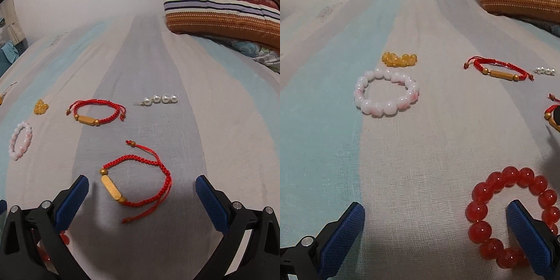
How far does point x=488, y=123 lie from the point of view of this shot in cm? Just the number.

14.8

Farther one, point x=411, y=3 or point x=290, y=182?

point x=411, y=3

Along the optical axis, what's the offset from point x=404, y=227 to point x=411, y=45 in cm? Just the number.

16.3

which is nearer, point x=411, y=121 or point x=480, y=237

point x=480, y=237

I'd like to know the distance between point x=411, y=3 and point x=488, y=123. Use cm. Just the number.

69.8

